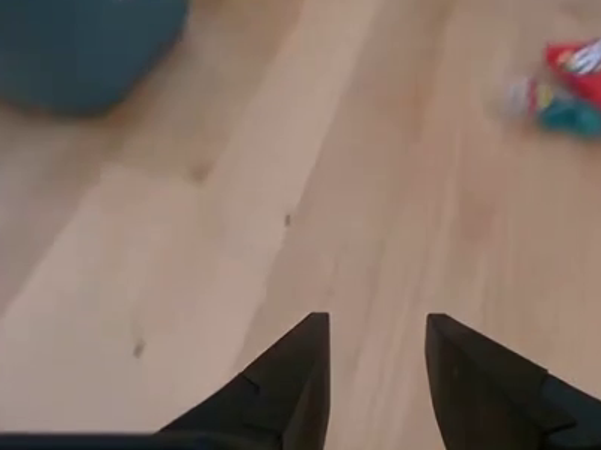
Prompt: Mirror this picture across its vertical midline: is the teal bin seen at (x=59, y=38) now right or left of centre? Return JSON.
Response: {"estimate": "right"}

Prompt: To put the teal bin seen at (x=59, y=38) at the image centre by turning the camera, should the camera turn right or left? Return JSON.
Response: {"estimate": "left"}

